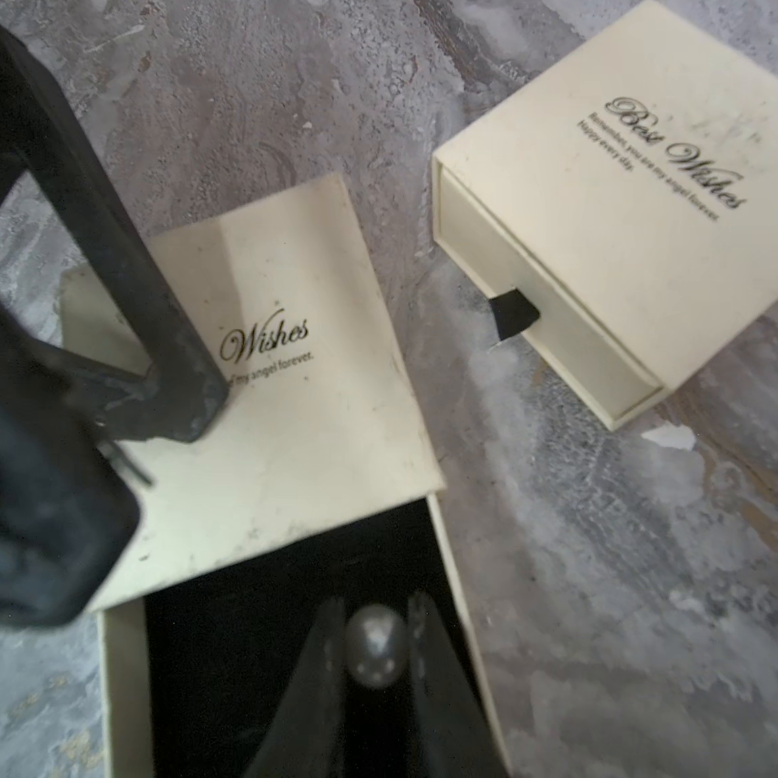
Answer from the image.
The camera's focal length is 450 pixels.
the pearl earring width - 1.1cm
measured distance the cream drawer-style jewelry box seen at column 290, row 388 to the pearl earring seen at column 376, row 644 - 5.0cm
